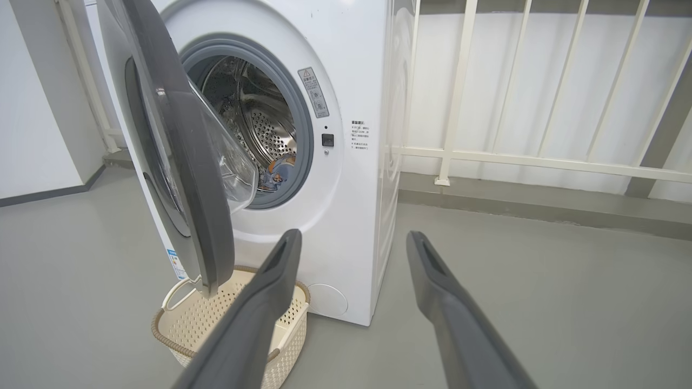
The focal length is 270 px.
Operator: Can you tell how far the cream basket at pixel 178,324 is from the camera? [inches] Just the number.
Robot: 21.6
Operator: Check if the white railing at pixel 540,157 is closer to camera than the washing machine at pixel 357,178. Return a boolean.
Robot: False
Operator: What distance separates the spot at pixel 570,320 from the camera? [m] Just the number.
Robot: 0.614
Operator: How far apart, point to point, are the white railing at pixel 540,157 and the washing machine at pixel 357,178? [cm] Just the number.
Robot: 96.3
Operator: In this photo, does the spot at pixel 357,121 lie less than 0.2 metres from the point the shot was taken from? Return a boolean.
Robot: False
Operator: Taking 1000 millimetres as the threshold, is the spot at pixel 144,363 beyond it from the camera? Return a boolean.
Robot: False
